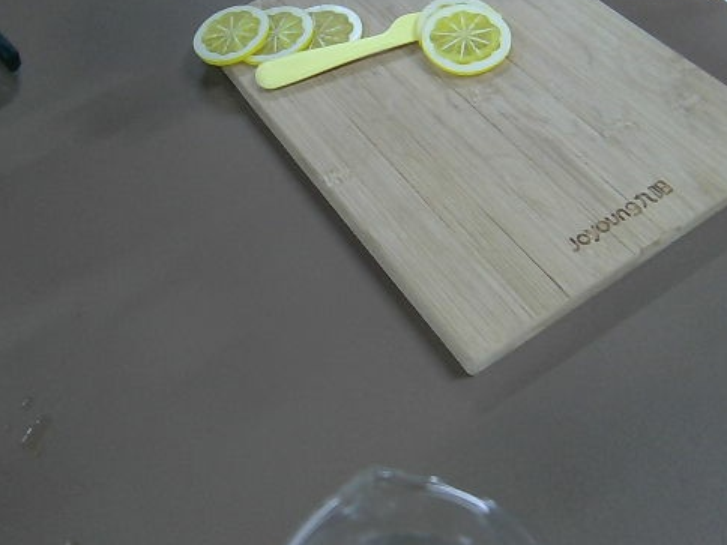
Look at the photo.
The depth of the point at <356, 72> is 465 mm.
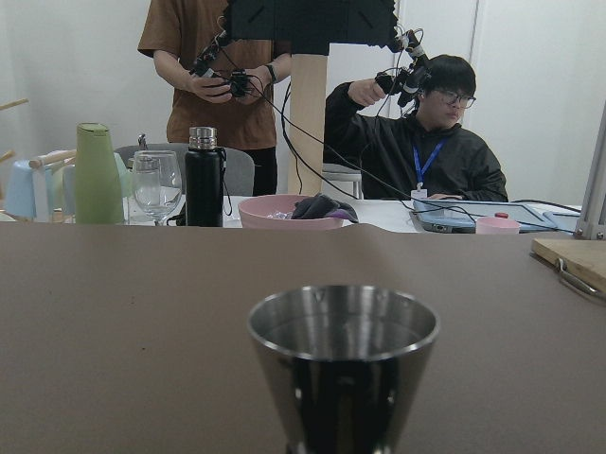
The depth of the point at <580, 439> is 252 mm.
